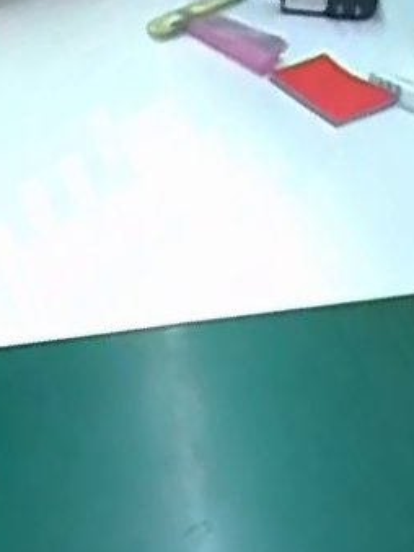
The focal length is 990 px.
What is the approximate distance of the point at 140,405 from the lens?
47.6 cm

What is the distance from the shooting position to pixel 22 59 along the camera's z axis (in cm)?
77.2

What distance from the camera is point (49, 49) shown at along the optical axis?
30.74 inches

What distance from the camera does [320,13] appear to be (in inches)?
28.01

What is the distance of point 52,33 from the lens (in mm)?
752

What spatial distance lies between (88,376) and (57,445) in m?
0.039

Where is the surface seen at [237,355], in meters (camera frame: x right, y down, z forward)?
(0.015, 0.038, 0.474)

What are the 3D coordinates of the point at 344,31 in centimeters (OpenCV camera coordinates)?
(10.1, -17.9, 71.9)

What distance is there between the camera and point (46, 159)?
2.962ft

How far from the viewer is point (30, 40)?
74.5cm

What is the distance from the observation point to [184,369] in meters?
0.471

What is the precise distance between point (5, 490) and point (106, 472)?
0.160 feet

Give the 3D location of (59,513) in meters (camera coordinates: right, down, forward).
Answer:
(-0.072, 0.116, 0.488)

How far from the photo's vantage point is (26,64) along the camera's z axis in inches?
30.35

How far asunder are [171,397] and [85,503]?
69 mm

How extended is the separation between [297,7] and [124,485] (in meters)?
0.392

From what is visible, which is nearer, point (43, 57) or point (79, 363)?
point (79, 363)

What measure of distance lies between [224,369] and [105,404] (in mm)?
59

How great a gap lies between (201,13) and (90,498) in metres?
0.384
